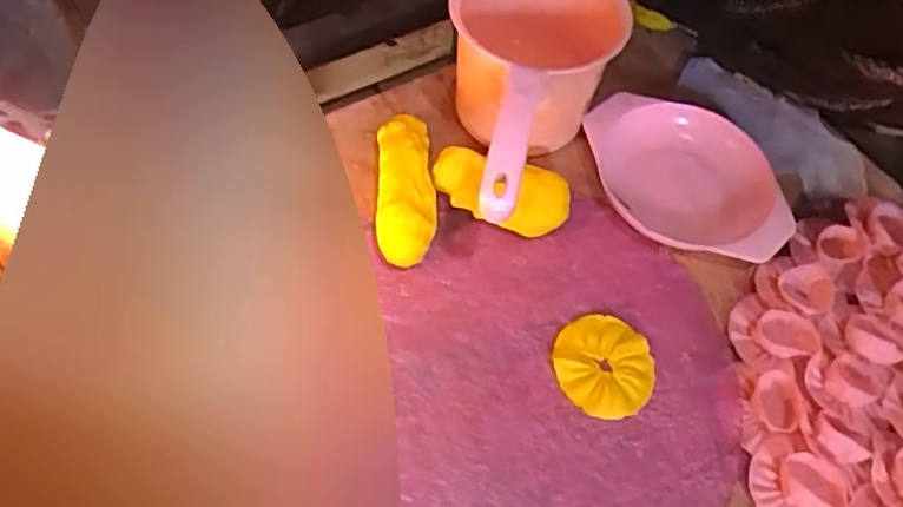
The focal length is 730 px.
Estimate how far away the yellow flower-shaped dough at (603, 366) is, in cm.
54.8
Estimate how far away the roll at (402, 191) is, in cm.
60.3
